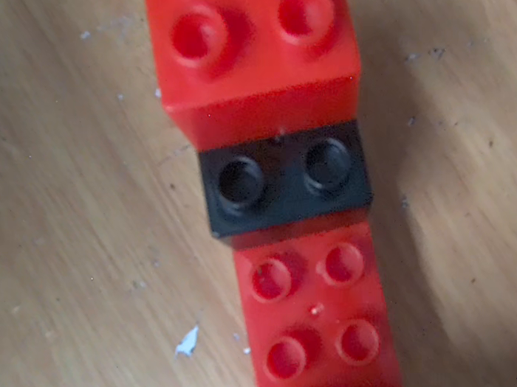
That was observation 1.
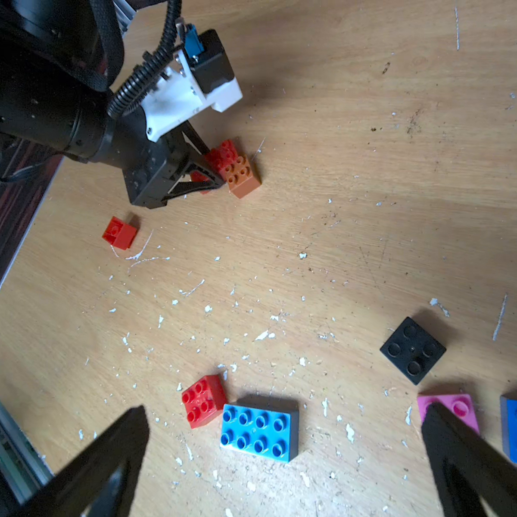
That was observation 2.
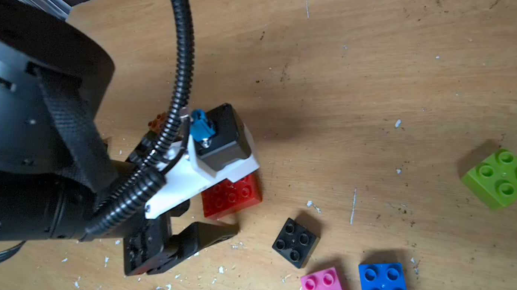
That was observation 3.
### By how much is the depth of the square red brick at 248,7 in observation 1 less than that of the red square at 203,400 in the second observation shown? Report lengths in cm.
18.4

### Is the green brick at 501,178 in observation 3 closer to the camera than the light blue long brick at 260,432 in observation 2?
Yes.

